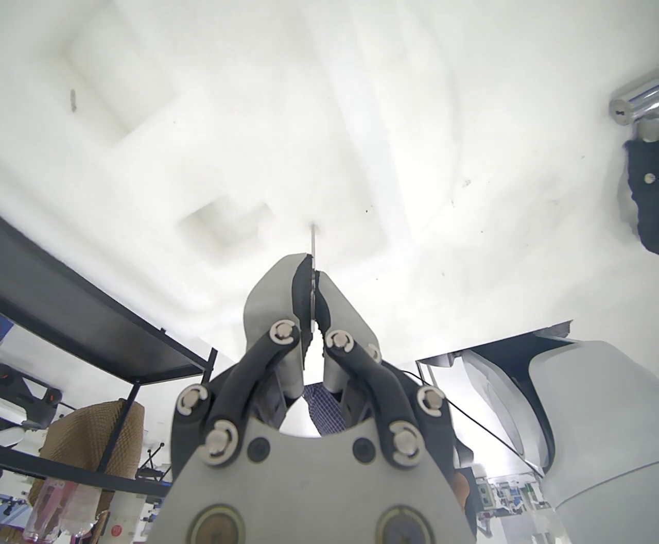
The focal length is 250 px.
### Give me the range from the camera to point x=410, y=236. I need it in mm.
194 millimeters, roughly.

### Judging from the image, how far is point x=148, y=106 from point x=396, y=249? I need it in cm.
approx 17.9 centimeters

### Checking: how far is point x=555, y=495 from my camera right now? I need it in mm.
The camera is 311 millimeters from point x=555, y=495.

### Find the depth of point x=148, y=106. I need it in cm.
Roughly 9.7 centimeters from the viewpoint.

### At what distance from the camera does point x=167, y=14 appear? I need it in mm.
Roughly 77 millimeters from the viewpoint.

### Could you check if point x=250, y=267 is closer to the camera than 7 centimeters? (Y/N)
N

